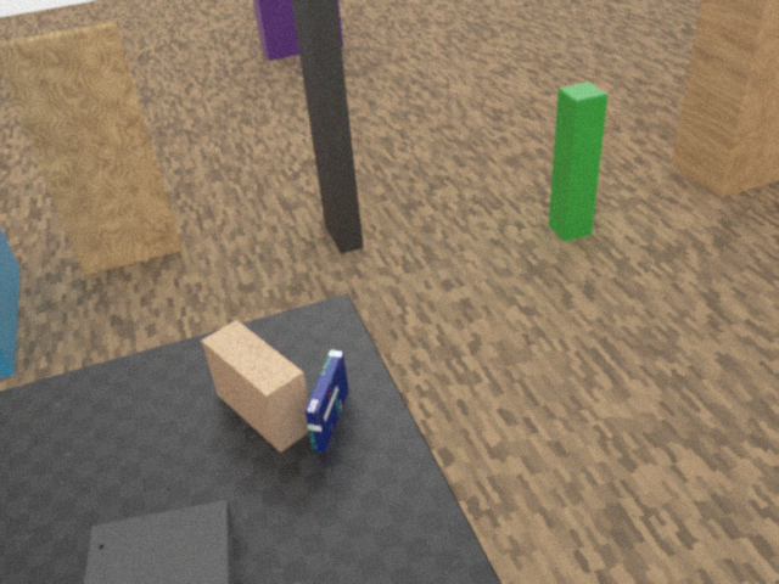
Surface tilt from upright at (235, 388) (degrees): 0
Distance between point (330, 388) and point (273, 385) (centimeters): 5.3
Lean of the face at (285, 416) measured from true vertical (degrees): 0
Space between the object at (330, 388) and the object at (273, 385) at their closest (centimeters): 0.7
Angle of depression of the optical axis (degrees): 38
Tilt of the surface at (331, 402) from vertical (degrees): 0
